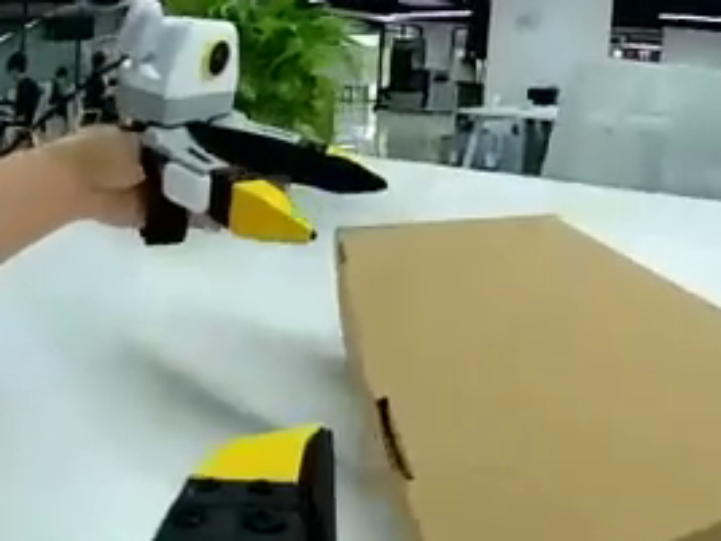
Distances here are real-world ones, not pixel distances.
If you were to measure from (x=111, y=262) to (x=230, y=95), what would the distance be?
12.68 inches

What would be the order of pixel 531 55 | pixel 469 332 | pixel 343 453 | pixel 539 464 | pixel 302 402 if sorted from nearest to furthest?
pixel 539 464, pixel 469 332, pixel 343 453, pixel 302 402, pixel 531 55

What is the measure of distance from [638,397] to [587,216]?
2.159 ft

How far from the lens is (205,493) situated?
9.4cm

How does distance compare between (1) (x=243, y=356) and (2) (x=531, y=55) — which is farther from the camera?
(2) (x=531, y=55)

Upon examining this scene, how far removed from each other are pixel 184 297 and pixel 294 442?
0.433 m

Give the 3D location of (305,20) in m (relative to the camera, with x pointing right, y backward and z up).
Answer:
(-0.094, -0.715, 0.323)

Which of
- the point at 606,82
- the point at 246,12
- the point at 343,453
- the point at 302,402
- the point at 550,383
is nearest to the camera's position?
the point at 550,383

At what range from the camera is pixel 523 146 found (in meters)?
3.997

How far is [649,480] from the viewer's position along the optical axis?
12.1 cm

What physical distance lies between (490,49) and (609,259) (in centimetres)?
480.3

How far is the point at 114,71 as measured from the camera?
33.9 cm

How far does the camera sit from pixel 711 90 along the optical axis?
869mm

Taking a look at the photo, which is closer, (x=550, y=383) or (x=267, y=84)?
(x=550, y=383)

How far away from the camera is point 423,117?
198.26 inches

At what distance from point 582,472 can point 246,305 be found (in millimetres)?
402

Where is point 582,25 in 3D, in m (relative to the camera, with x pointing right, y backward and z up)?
(1.841, -4.322, 2.144)

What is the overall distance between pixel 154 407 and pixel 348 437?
5.13 inches

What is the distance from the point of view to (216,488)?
94 millimetres

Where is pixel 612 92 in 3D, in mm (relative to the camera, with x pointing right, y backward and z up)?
(487, -999, 353)

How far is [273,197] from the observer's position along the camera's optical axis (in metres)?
0.294

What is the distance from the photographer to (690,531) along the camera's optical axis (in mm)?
101

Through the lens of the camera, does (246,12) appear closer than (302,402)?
No
